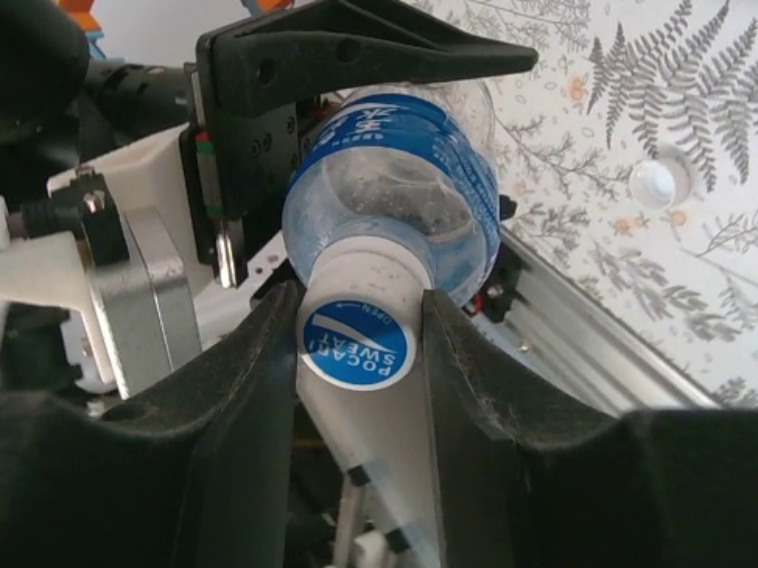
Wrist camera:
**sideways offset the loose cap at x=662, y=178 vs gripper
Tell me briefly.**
17.7cm right, more or less.

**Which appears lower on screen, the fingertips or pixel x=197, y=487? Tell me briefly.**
In the photo, pixel x=197, y=487 appears lower than the fingertips.

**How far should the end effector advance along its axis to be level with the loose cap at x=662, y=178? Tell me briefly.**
17.3cm.

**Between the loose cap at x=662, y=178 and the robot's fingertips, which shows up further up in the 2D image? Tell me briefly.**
The loose cap at x=662, y=178 is further up in the 2D image.

